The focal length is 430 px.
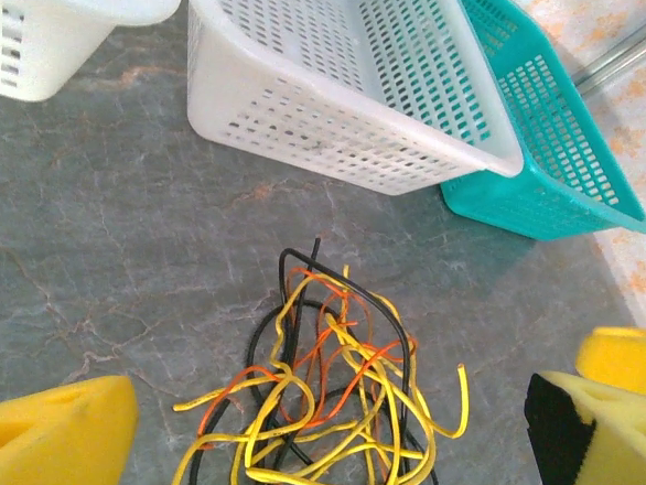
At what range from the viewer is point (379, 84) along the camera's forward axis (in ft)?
1.443

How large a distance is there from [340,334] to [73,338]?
144 millimetres

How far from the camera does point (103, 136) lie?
9.70 inches

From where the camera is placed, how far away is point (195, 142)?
0.933 feet

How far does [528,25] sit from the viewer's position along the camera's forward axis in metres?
0.602

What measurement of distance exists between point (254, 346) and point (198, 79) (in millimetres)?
150

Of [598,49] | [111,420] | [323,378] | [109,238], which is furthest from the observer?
[598,49]

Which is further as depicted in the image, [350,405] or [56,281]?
[350,405]

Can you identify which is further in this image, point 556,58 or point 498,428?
point 556,58

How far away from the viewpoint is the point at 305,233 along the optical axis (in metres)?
0.308

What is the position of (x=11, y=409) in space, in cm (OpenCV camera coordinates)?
(-5.5, 2.9, 7.6)

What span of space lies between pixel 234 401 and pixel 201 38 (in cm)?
18.5

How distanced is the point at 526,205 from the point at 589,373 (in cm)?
26.8

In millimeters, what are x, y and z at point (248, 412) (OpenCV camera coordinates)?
(-39, 88, 226)

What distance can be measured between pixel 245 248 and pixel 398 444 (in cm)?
14.5

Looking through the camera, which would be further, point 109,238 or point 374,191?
point 374,191

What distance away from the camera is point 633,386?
145 millimetres

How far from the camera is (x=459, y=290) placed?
0.389 metres

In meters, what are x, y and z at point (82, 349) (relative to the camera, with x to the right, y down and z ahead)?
(-0.108, 0.048, 0.194)

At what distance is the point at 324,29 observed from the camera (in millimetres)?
441

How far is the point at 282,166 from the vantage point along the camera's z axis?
32.4 cm

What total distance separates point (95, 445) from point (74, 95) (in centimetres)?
23.0

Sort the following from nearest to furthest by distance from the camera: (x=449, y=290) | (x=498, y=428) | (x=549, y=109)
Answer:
(x=498, y=428) < (x=449, y=290) < (x=549, y=109)
